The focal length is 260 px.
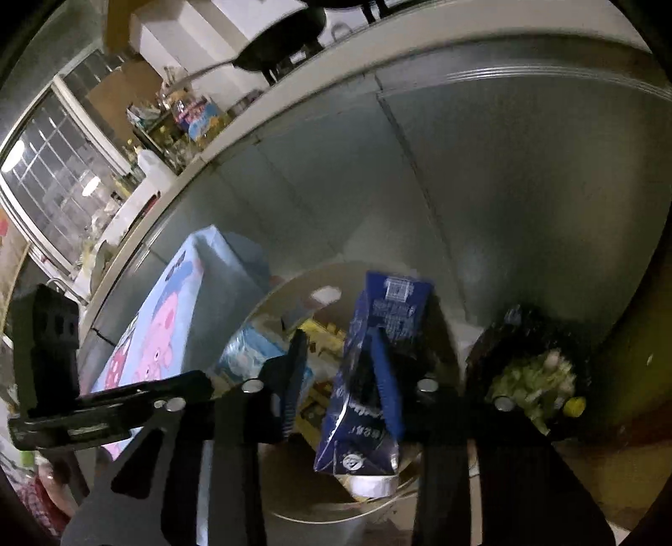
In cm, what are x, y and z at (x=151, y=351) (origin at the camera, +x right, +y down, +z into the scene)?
(-26.6, 11.0, 28.9)

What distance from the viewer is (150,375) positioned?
257mm

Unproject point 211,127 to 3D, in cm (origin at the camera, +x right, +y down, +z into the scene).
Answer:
(-53.0, -61.9, 87.0)

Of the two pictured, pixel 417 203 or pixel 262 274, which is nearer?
pixel 417 203

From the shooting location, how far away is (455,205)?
346 mm

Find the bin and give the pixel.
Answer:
[294, 508]

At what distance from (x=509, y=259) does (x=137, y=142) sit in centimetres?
161.9

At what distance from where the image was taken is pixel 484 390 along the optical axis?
46.4 cm

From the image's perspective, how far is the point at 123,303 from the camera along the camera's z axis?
2.233 ft

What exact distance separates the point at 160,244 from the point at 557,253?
3.446 ft

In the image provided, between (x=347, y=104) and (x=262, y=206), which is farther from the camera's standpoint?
(x=262, y=206)

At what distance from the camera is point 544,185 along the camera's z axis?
0.214 meters

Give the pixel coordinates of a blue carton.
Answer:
(370, 374)

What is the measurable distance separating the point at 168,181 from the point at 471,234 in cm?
108.2

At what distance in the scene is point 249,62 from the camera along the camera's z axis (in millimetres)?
473

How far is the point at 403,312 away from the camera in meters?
0.159

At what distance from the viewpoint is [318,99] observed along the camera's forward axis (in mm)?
323

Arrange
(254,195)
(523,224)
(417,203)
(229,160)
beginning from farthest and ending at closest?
(254,195)
(229,160)
(417,203)
(523,224)

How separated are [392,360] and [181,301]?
0.301 meters
